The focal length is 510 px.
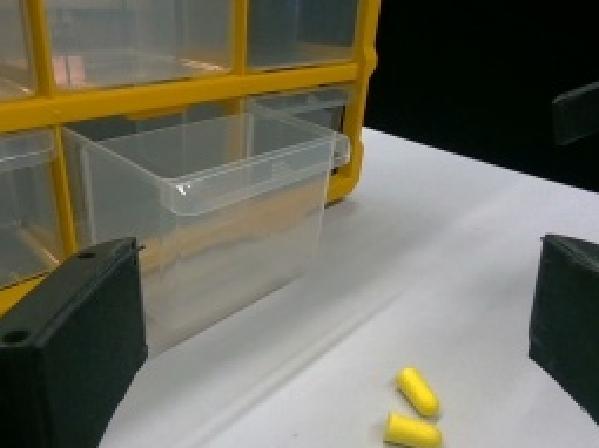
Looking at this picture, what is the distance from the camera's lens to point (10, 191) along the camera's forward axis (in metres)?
0.246

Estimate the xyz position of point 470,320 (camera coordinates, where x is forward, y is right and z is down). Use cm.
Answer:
(31.7, 10.7, 6.0)

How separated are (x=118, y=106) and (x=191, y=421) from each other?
0.160 metres

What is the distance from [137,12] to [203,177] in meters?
0.116

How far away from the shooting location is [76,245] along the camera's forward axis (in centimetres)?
27.5

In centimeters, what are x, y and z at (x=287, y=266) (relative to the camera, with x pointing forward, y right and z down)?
(31.3, -0.7, 2.6)

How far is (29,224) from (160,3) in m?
0.136

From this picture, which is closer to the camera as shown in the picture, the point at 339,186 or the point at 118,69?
the point at 118,69

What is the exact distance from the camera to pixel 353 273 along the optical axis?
0.354 metres

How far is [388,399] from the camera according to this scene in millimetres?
250

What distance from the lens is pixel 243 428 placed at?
226mm

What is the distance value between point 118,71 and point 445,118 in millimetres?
798

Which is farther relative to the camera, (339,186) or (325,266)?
(339,186)

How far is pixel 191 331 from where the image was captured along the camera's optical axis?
27.7 cm

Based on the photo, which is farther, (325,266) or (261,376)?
(325,266)

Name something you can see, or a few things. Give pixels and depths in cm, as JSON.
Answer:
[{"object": "earplugs", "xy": [414, 432], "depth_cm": 22.0}]

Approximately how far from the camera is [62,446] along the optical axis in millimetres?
65

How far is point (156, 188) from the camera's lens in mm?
210
